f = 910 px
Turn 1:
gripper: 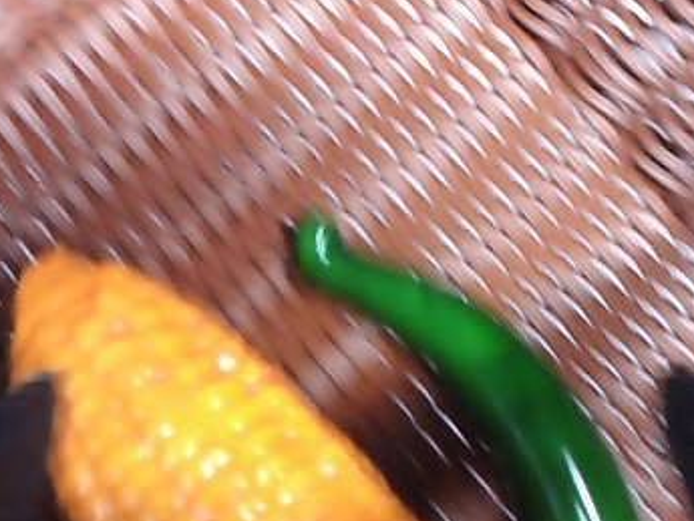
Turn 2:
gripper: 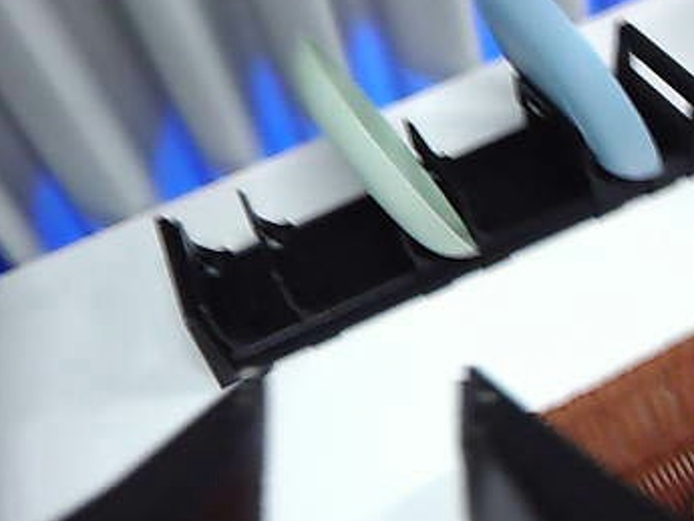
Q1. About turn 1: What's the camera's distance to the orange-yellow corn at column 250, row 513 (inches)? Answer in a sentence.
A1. Seen from the camera, the orange-yellow corn at column 250, row 513 lies at a depth of 4.9 inches.

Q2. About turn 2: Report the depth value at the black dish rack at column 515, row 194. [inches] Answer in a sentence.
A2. The black dish rack at column 515, row 194 sits 27.7 inches from the camera.

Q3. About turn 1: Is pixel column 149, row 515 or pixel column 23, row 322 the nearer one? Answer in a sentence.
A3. Of pixel column 149, row 515 and pixel column 23, row 322, the one in front from the camera's view is pixel column 149, row 515.

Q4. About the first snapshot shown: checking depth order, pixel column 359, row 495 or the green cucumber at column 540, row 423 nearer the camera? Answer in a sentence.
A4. Between pixel column 359, row 495 and the green cucumber at column 540, row 423, the one closer to the camera is pixel column 359, row 495.

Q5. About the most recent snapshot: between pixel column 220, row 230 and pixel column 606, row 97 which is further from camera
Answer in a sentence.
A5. Checking pixel column 220, row 230 against pixel column 606, row 97, the farther from the camera turns out to be pixel column 220, row 230.

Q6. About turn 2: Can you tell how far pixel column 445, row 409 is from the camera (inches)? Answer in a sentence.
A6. Pixel column 445, row 409 lies at roughly 24.2 inches from the camera.

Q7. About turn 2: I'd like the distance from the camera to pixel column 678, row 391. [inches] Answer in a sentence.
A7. The camera is separated from pixel column 678, row 391 by 21.1 inches.

